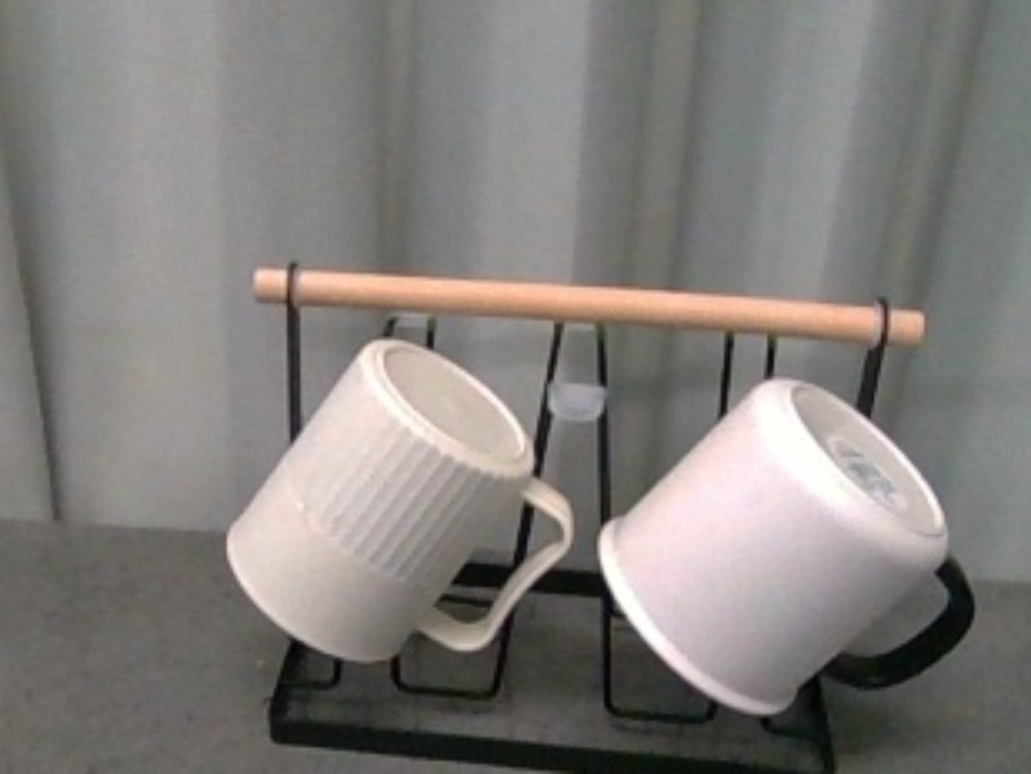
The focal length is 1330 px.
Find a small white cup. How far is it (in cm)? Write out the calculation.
Position in the image: (408, 468)
Edges: (316, 646), (499, 403)
Size in the image = √((499 − 316)² + (646 − 403)²) = 304 px
Physical size ≈ 11.2 cm
Distance from the camera = focal length × physical size ÷ size in the image = 1330 × 11.2 ÷ 304 = 49.0 cm
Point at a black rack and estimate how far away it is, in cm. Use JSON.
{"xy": [632, 722], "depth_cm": 55.2}
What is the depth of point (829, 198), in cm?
57.7
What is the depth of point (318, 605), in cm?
48.4
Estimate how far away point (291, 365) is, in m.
0.523
